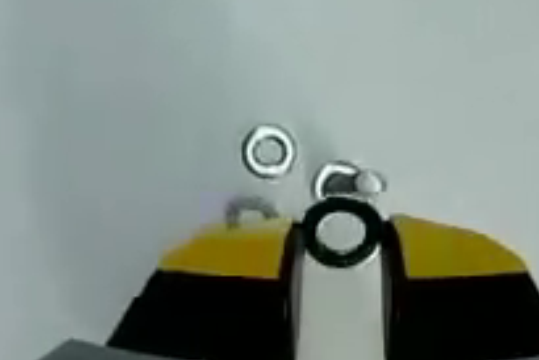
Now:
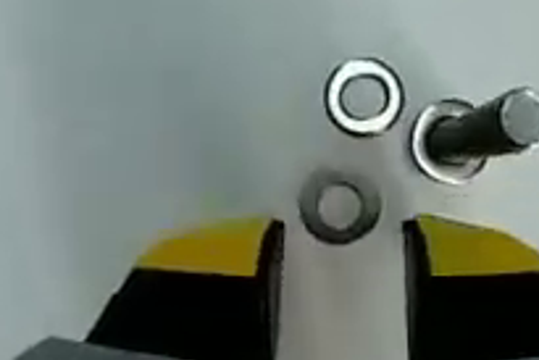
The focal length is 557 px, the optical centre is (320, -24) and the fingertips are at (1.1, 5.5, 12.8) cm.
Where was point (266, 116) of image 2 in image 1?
[203, 161]
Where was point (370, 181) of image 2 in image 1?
[273, 207]
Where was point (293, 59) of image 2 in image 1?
[219, 121]
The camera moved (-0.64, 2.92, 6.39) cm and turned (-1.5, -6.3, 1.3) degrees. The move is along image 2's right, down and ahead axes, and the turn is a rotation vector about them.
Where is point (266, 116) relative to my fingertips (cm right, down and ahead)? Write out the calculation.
Match in image 1: (203, 161)
Lens distortion: too large to triangulate
Depth by eye ≈ 13.3 cm
Right of the camera = (x - centre x) · depth / focal length = (266 - 320) · 13.3 / 557 = -1.3 cm
Down from the camera = (y - centre y) · depth / focal length = (116 - (-24)) · 13.3 / 557 = 3.3 cm
Offset = (right, down, depth) - fingertips = (-1.3, 3.3, 13.3) - (1.1, 5.5, 12.8) = (-2.4, -2.2, 0.5) cm
Between the fingers? no
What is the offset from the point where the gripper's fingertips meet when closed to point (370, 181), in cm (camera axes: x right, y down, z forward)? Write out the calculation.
Match in image 1: (273, 207)
Lens distortion: too large to triangulate
Depth by eye ≈ 12.7 cm
Right of the camera ≈ 1.2 cm
Down from the camera ≈ 4.9 cm
Offset = (right, down, depth) - fingertips = (1.2, 4.9, 12.7) - (1.1, 5.5, 12.8) = (0.1, -0.6, -0.1) cm
Between the fingers? yes
